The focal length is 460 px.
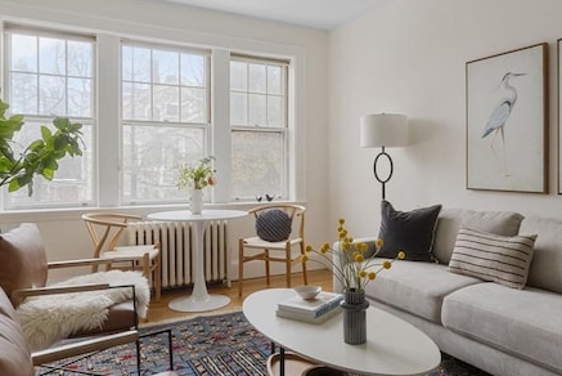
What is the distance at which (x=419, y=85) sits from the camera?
13.1 feet

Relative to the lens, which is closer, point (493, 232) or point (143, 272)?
point (493, 232)

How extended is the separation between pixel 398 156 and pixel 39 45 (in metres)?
3.39

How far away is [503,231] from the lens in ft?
9.65

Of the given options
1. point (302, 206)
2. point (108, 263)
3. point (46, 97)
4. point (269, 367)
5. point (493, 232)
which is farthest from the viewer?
point (302, 206)

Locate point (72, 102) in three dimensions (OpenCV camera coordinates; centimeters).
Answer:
(-188, -78, 426)

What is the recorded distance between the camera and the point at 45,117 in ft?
13.7

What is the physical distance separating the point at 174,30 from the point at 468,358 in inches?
149

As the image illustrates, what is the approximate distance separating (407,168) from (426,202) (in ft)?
1.29

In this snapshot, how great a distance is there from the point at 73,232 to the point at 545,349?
372 cm

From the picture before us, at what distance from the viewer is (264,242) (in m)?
4.34

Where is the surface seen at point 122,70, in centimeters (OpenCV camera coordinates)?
(-150, -113, 444)

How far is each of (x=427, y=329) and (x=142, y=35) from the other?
3.56m

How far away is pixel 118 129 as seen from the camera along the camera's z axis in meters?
4.36

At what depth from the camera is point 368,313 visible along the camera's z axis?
229cm

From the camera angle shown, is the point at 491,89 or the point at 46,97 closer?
the point at 491,89

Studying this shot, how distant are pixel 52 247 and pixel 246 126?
2151 millimetres

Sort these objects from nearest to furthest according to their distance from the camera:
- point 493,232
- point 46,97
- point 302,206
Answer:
point 493,232, point 46,97, point 302,206

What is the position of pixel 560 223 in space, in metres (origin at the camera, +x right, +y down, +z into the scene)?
(1.72, 0.22, 2.70)

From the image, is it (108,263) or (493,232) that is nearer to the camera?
(493,232)

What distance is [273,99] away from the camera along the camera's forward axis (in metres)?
5.15

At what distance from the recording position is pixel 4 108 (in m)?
2.95

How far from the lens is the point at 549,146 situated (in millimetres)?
2924
